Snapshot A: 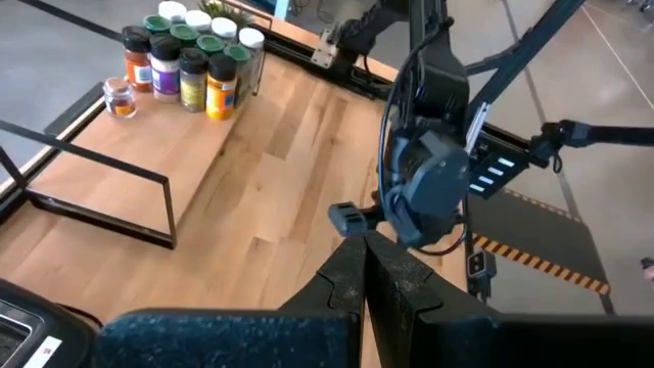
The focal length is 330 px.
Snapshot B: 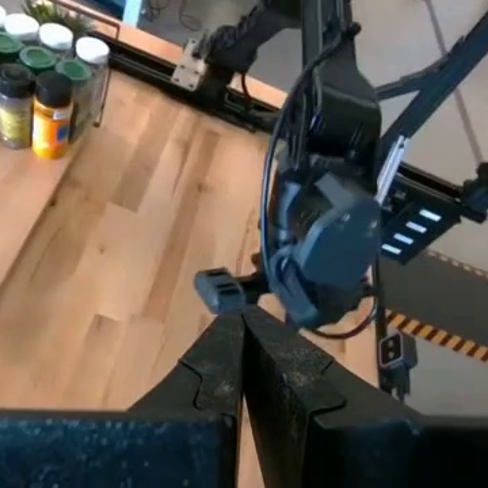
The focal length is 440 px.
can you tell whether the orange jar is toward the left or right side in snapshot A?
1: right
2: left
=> 2
